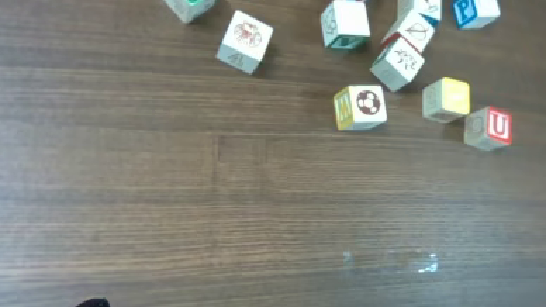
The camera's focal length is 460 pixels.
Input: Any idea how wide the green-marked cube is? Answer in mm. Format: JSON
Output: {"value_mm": 40}
